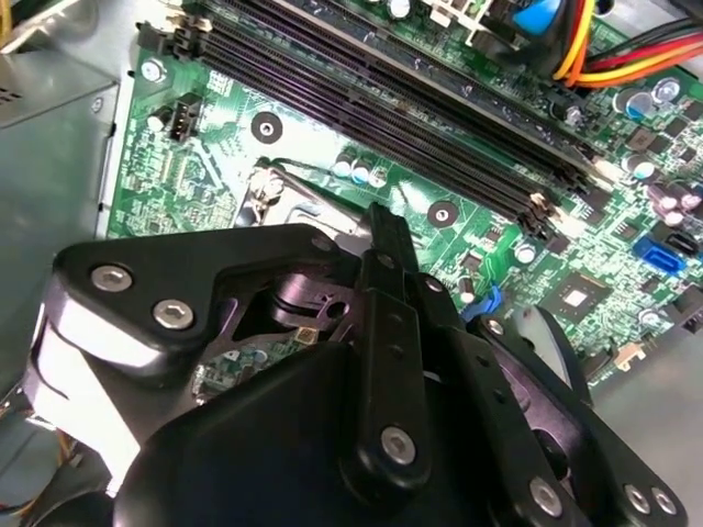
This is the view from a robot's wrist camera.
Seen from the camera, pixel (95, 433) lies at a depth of 7 cm.
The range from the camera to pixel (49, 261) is 18 cm.
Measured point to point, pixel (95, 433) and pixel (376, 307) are 6 cm apart.
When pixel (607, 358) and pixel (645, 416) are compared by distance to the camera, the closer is pixel (607, 358).
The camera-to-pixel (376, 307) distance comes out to 9 cm.
